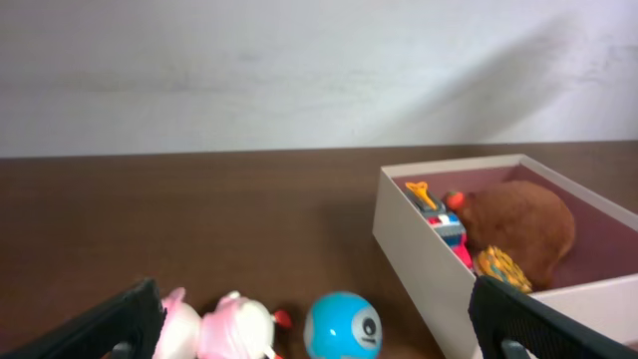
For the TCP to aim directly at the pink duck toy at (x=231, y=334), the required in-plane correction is 6.3 cm to the left and 13.1 cm down.
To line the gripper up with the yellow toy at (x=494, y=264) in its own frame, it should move 16.5 cm to the right and 13.3 cm down.
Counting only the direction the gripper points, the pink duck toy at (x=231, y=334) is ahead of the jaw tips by 9.0 cm.
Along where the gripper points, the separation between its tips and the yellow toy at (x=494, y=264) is 16.7 cm.
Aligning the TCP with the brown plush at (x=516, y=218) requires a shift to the right.
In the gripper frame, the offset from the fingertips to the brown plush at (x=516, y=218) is 20.0 cm to the right, 10.6 cm down and 20.5 cm forward.
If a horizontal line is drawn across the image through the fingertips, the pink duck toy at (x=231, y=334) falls below it.
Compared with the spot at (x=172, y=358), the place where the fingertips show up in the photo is higher.
